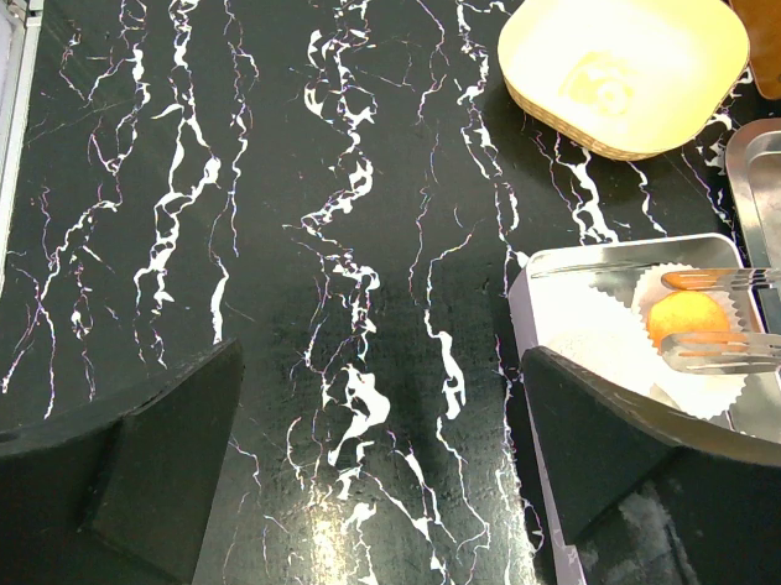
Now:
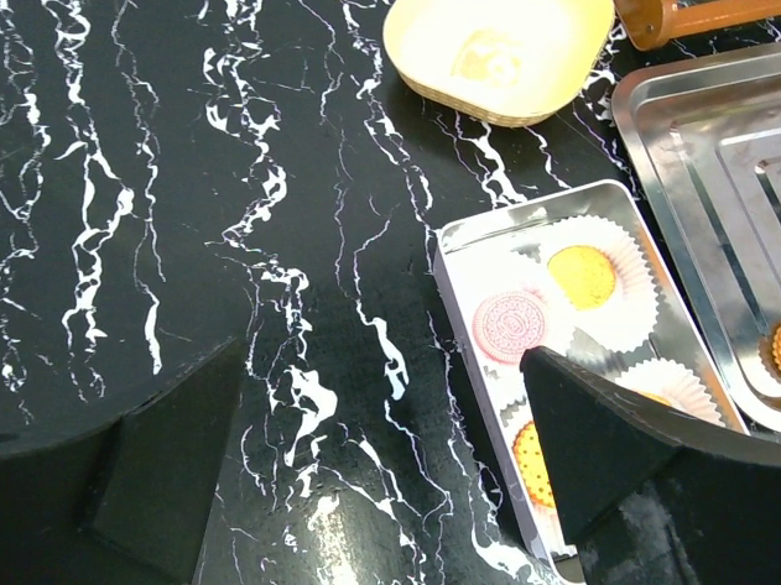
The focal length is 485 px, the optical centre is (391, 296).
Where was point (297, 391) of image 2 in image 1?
[351, 391]
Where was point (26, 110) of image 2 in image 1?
[132, 66]
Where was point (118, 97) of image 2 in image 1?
[220, 65]
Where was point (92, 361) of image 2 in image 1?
[156, 323]
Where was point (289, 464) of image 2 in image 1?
[331, 463]
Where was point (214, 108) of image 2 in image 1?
[312, 91]
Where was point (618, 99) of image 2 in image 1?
[733, 147]
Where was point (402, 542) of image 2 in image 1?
[433, 565]
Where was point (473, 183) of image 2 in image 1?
[563, 211]
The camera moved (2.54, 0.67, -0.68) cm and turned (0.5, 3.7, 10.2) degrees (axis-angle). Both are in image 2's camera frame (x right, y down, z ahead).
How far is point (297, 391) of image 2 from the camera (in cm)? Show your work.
Match in image 1: (351, 391)
Lens distortion: small
Without the rotation = (351, 391) rotated by (-0.5, -3.7, -10.2) degrees = (337, 404)
Disparity in x = 337 - 297 = 40 px
Pixels from centre = 337 - 391 = -54 px
Depth = (focal length * move right - pixels from centre * move ahead) / disparity = (485 * 2.54 - (-54) * (-0.68)) / 40 = (1231.9 - 36.72) / 40 = 1195.18 / 40 = 29.9 cm
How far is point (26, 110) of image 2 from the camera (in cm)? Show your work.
Match in image 1: (132, 66)
Lens distortion: small
Without the rotation = (132, 66) rotated by (-0.5, -3.7, -10.2) degrees = (53, 116)
Disparity in x = 53 - 26 = 27 px
Pixels from centre = 53 - 391 = -338 px
Depth = (focal length * move right - pixels from centre * move ahead) / disparity = (485 * 2.54 - (-338) * (-0.68)) / 27 = (1231.9 - 229.84) / 27 = 1002.06 / 27 = 37.1 cm
